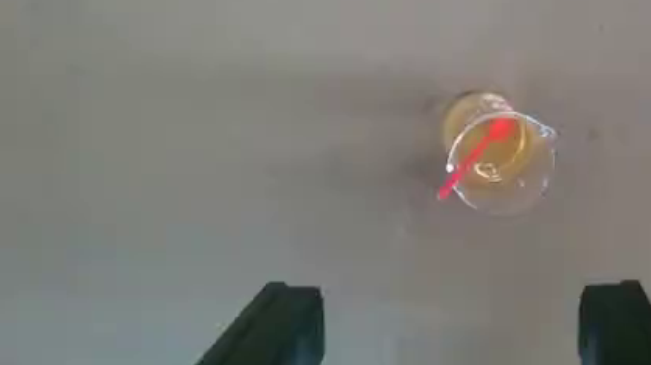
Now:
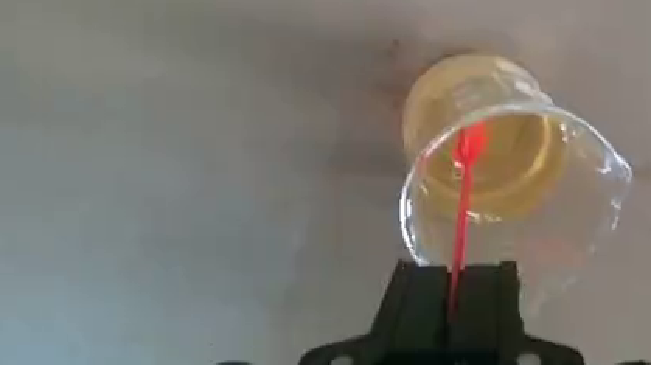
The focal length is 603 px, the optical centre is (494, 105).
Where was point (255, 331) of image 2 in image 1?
[395, 279]
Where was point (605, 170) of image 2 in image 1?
[544, 135]
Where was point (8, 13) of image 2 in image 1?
[240, 135]
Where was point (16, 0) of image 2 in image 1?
[243, 128]
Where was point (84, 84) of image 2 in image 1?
[281, 162]
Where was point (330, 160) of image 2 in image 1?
[412, 171]
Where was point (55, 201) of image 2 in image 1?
[278, 227]
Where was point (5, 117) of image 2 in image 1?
[247, 188]
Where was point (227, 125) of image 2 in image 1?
[355, 165]
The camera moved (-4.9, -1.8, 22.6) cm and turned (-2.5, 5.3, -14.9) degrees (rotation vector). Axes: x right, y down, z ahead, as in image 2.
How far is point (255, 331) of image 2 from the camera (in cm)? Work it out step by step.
Same point in image 1: (395, 279)
Lens distortion: small
With the camera's turn undone = (395, 279) rotated by (2.5, -5.3, 14.9) degrees = (300, 216)
Shift in y = 216 - 331 = -115 px
Pixels from centre = 216 - 105 = 111 px
Depth = (focal length · move down - pixels from centre · move ahead) / shift = (603 · (-1.8) - 111 · 22.6) / (-115) = (-1085.4 - 2508.6) / (-115) = -3594 / (-115) = 31.3 cm
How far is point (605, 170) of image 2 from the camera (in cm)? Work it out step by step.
Same point in image 1: (544, 135)
Lens distortion: small
With the camera's turn undone = (544, 135) rotated by (2.5, -5.3, 14.9) degrees = (483, 113)
Shift in x = 483 - 605 = -122 px
Pixels from centre = 483 - 494 = -11 px
Depth = (focal length · move right - pixels from centre · move ahead) / shift = (603 · (-4.9) - (-11) · 22.6) / (-122) = (-2954.7 - (-248.6)) / (-122) = -2706.1 / (-122) = 22.2 cm
